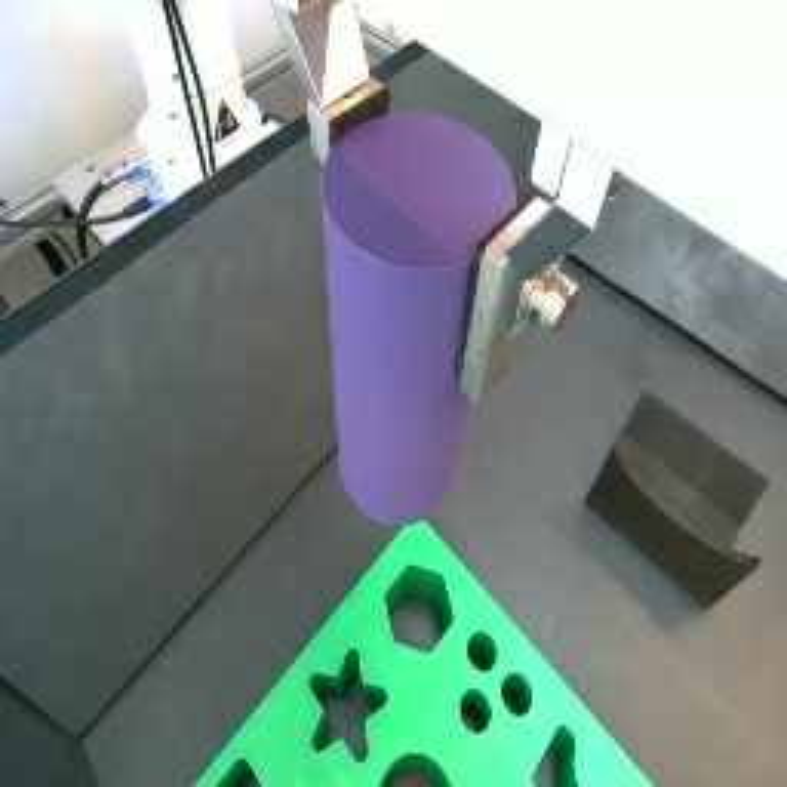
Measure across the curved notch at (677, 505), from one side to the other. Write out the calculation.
Actual span ≈ 11.4 cm
Edges: (640, 548), (727, 449)
Apparent span = √((727 − 640)² + (548 − 449)²) = 132 px
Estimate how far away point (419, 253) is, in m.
0.115
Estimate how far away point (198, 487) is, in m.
0.417
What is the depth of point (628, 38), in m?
0.063
